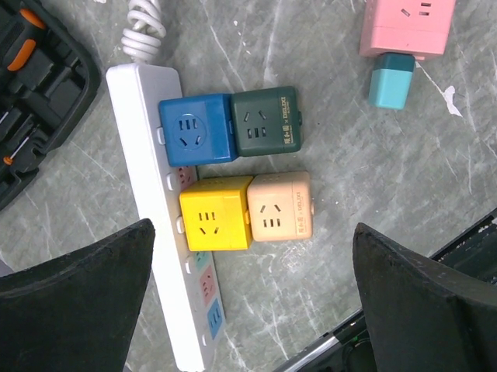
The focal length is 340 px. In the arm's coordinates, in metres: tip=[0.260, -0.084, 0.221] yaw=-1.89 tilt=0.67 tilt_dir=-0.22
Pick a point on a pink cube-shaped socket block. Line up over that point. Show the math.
Pink cube-shaped socket block: pixel (406, 23)
Spot straight below the gripper: (277, 160)
Gap right in the image ≈ 0.103 m
Gap up in the image ≈ 0.119 m
Image right, in the arm's axes = (cos(yaw), sin(yaw)) = (cos(-1.89), sin(-1.89)) = (-0.314, -0.949)
Image up, in the arm's axes = (-sin(yaw), cos(yaw)) = (0.949, -0.314)
Move = gap right × image right + gap up × image up = 0.103 × (-0.314, -0.949) + 0.119 × (0.949, -0.314) = (0.081, -0.135) m
New position = tip + move = (0.260, -0.084) + (0.081, -0.135) = (0.341, -0.219) m
Distance to move = √(0.081² + (-0.135)²) = 0.157 m
Lined up to begin with (within 0.02 m)? 0.157 ≥ 0.02, so no
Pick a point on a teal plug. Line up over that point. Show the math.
Teal plug: pixel (394, 65)
Spot straight below the gripper: (277, 160)
Gap right in the image ≈ 0.099 m
Gap up in the image ≈ 0.090 m
Image right, in the arm's axes = (cos(yaw), sin(yaw)) = (cos(-1.89), sin(-1.89)) = (-0.314, -0.949)
Image up, in the arm's axes = (-sin(yaw), cos(yaw)) = (0.949, -0.314)
Move = gap right × image right + gap up × image up = 0.099 × (-0.314, -0.949) + 0.090 × (0.949, -0.314) = (0.054, -0.122) m
New position = tip + move = (0.260, -0.084) + (0.054, -0.122) = (0.314, -0.206) m
Distance to move = √(0.054² + (-0.122)²) = 0.133 m
Lined up to begin with (within 0.02 m)? 0.133 ≥ 0.02, so no
